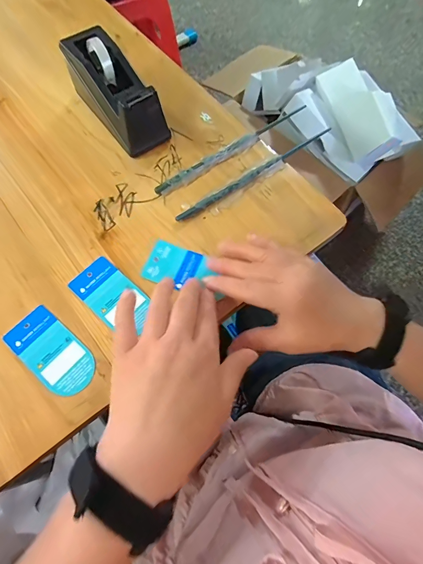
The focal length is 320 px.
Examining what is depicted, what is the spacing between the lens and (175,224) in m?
0.359

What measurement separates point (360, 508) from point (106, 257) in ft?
1.006

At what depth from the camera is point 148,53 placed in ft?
1.551

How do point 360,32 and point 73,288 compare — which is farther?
point 360,32

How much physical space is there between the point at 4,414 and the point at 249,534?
0.229 metres

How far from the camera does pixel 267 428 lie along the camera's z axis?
0.400 meters

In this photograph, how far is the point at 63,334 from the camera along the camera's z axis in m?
0.311

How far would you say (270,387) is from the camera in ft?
1.594

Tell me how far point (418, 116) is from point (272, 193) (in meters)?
1.595

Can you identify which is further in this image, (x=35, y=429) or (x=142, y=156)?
(x=142, y=156)

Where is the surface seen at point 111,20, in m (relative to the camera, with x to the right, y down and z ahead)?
(-0.159, -0.414, 0.509)

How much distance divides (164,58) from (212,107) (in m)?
0.115

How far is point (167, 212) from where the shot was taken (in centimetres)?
36.5

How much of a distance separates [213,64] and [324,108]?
3.145 feet

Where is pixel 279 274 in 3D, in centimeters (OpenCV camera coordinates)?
(6.4, -0.7, 30.3)

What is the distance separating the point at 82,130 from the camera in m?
0.417

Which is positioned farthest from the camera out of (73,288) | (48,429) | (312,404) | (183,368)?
(312,404)

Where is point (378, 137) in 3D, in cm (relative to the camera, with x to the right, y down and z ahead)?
(39.3, -33.9, 75.6)

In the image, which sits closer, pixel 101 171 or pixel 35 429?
pixel 35 429

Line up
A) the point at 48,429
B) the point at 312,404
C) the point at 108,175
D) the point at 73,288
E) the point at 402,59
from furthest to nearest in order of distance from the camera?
the point at 402,59 > the point at 312,404 > the point at 108,175 > the point at 73,288 > the point at 48,429

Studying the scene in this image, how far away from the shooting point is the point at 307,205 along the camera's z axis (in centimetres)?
37.1

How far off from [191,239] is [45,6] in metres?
0.509

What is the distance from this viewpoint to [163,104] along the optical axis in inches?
16.96
